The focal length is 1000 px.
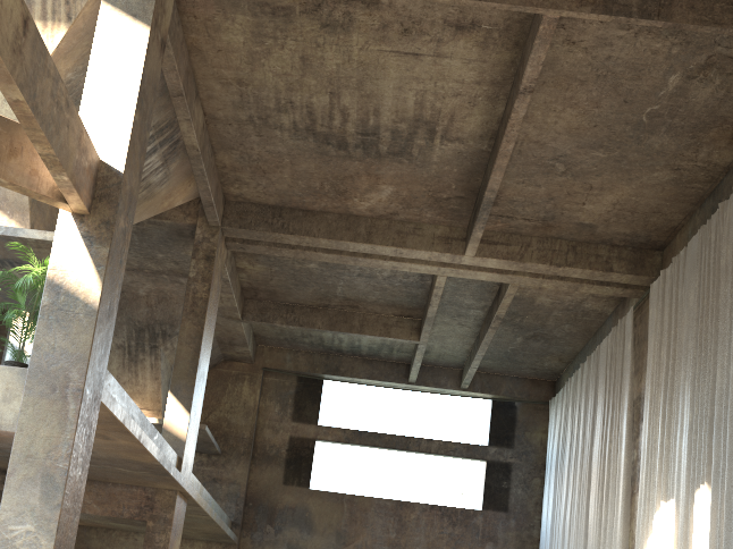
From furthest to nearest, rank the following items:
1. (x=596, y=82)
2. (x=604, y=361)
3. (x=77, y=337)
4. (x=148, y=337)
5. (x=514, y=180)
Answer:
(x=148, y=337)
(x=604, y=361)
(x=514, y=180)
(x=596, y=82)
(x=77, y=337)

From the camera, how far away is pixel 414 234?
18777 millimetres

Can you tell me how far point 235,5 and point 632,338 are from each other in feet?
33.3

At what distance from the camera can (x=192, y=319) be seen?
18.0m

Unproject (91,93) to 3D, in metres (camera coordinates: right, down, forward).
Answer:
(-3.03, -1.96, 11.30)

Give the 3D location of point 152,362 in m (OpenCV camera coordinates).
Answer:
(-5.09, 2.08, 23.57)

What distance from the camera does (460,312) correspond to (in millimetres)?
23103

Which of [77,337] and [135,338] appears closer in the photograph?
[77,337]

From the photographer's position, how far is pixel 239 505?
25814 millimetres

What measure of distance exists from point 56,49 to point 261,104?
11.7 feet

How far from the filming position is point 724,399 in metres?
13.8

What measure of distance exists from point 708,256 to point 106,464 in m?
9.76

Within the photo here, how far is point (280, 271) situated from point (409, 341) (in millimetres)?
3794

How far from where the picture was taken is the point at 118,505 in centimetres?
1678

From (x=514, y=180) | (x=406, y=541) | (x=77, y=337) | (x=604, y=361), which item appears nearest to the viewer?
(x=77, y=337)

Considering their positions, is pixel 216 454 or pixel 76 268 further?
pixel 216 454

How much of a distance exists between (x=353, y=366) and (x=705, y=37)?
15966 mm

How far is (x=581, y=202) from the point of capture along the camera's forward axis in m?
17.4

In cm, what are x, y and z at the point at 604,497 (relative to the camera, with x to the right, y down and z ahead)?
(468, 436, 1931)

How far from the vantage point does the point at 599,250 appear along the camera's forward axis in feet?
61.6

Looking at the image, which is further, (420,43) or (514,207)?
(514,207)

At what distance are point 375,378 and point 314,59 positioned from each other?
14134 mm

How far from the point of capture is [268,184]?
18082 mm
